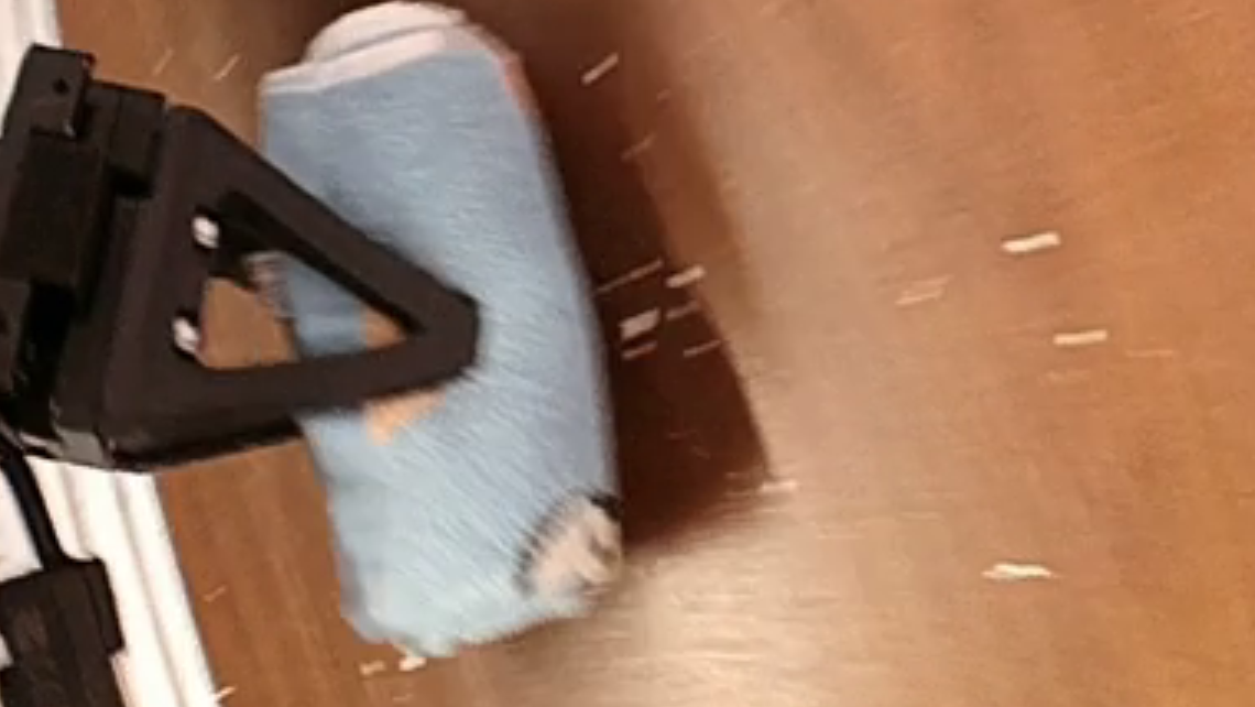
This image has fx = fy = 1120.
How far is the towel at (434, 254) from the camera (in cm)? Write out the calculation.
Real size ≈ 13.9 cm
Opposite edges: (400, 6), (488, 640)
Apparent size = √((488 - 400)² + (640 - 6)²) = 640 px
Depth = focal length · real size / apparent size = 1120 · 13.9 / 640 = 24.3 cm
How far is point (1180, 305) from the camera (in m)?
0.194
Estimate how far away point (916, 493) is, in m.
0.222
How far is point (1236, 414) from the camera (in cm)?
18.6
